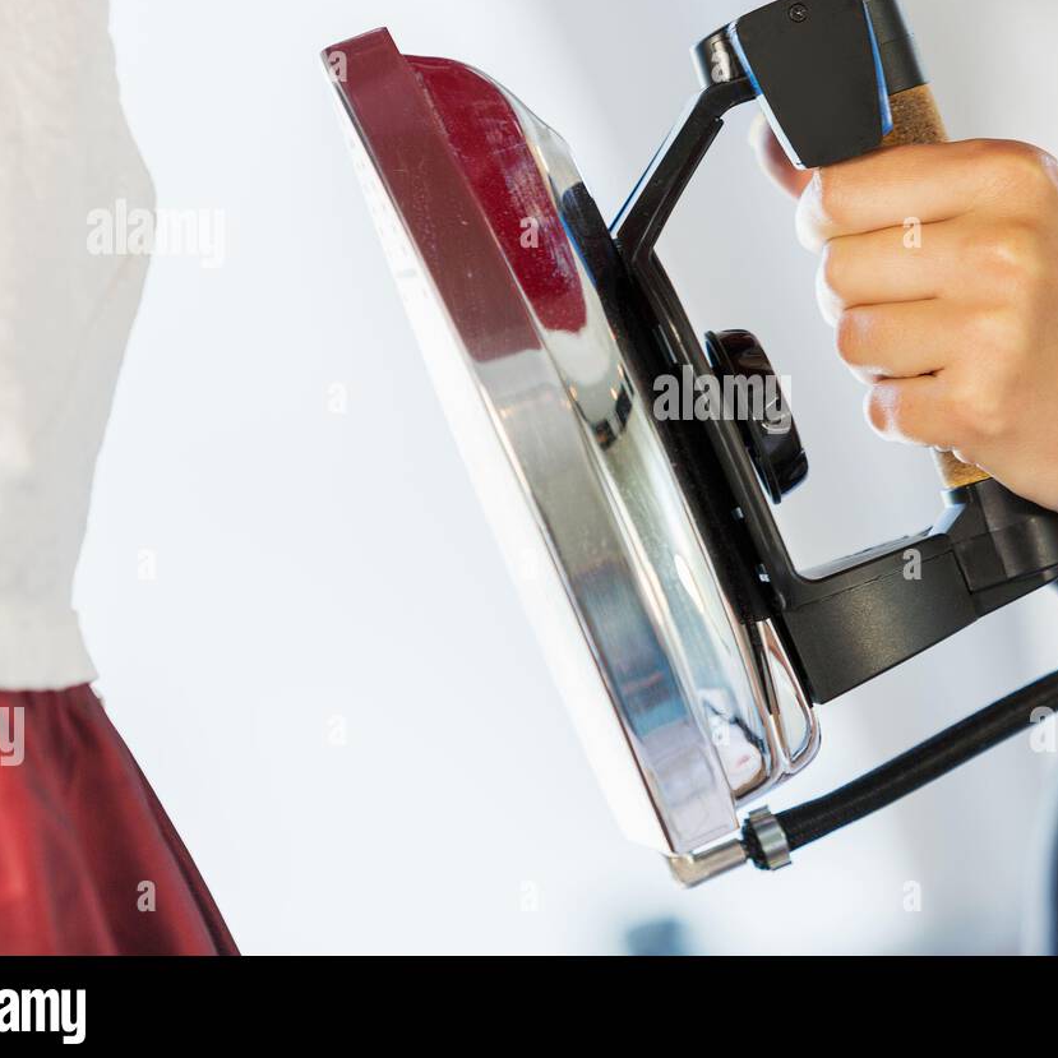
### Estimate the camera's range to the black control knob at pixel <757, 409>.
(A) 92 centimetres (B) 192 centimetres (C) 21 centimetres (D) 44 centimetres
(D) 44 centimetres

### If I'm looking through this camera, how far away is the chrome iron body at pixel <572, 449>?
(A) 80 centimetres (B) 40 centimetres
(B) 40 centimetres

### How far off is the black control knob at pixel <757, 409> from the chrome iron body at pixel <572, 449>?
(A) 13 centimetres (B) 7 centimetres
(B) 7 centimetres

### What's the depth to the cork grip on handle at pixel <906, 134>?
(A) 83 centimetres (B) 45 centimetres (C) 13 centimetres (D) 25 centimetres
(B) 45 centimetres

### What depth does the camera see pixel <916, 244> at?
(A) 45 centimetres (B) 7 centimetres (C) 24 centimetres (D) 13 centimetres
(A) 45 centimetres

### Is pixel <739, 74> out past 23 centimetres from the camera?
(A) Yes (B) No
(A) Yes

